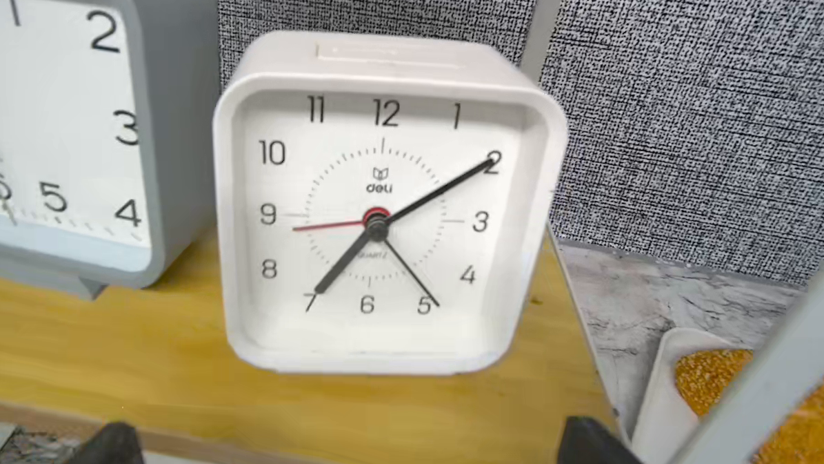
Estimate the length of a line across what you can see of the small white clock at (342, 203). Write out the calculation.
Physical span ≈ 8.3 cm
Edge pixels: (217, 199), (547, 210)
Apparent span = √((547 - 217)² + (210 - 199)²) = 330 px
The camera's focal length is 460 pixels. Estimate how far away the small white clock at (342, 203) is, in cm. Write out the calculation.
Depth = focal length × physical span / apparent span = 460 × 8.3 / 330 = 11.6 cm
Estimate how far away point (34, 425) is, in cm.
13.4
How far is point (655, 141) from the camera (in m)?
0.450
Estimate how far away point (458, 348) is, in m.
0.135
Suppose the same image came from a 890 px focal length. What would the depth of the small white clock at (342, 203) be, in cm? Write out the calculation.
Depth = focal length × physical span / apparent span = 890 × 8.3 / 330 = 22.4 cm
